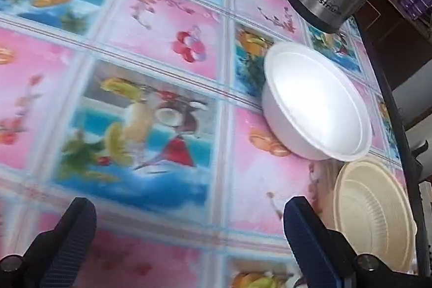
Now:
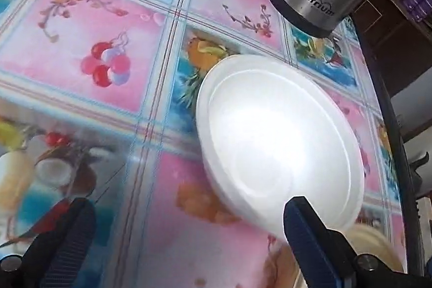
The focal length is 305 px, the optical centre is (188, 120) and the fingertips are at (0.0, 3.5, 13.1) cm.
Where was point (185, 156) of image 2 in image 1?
[252, 110]
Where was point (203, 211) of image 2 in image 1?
[267, 147]
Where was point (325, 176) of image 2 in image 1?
[345, 131]
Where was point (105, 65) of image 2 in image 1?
[188, 48]
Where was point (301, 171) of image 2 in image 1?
[327, 126]
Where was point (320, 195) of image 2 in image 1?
[340, 142]
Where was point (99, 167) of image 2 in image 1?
[198, 115]
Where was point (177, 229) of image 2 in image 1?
[252, 158]
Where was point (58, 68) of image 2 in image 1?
[157, 48]
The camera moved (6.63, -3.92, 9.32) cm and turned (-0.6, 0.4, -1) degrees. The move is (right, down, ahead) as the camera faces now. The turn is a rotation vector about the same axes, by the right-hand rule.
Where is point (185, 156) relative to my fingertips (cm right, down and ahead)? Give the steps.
Match in image 1: (252, 110)
Lens distortion: small
Without the rotation = (252, 110) rotated by (0.6, -0.4, 1) degrees = (250, 108)
Parallax in x = 250 − 185 = 65 px
Pixels from centre = 250 − 188 = 62 px
Depth = (focal length × move right − pixels from centre × move ahead) / parallax = (305 × 6.63 − 62 × 9.32) / 65 = (2022.15 − 577.84) / 65 = 1444.31 / 65 = 22.2 cm
Right of the camera = (x − centre x) × depth / focal length = (185 − 188) × 22.2 / 305 = -0.2 cm
Down from the camera = (y − centre y) × depth / focal length = (156 − 120) × 22.2 / 305 = 2.6 cm
From the fingertips = (right, down, depth) − fingertips = (-0.2, 2.6, 22.2) − (0.0, 3.5, 13.1) = (-0.2, -0.9, 9.1) cm
Between the fingers? no
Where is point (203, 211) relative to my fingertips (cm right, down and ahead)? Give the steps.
Match in image 1: (267, 147)
Lens distortion: small
Without the rotation = (267, 147) rotated by (0.6, -0.4, 1) degrees = (264, 145)
Parallax in y = 145 − 211 = -66 px
Pixels from centre = 145 − 120 = 25 px
Depth = (focal length × move down − pixels from centre × move ahead) / parallax = (305 × (-3.92) − 25 × 9.32) / (-66) = (-1195.6 − 233) / (-66) = -1428.6 / (-66) = 21.6 cm
Right of the camera ≈ 1.1 cm
Down from the camera ≈ 6.7 cm
From the fingertips = (right, down, depth) − fingertips = (1.1, 6.7, 21.6) − (0.0, 3.5, 13.1) = (1.1, 3.2, 8.5) cm
Between the fingers? no
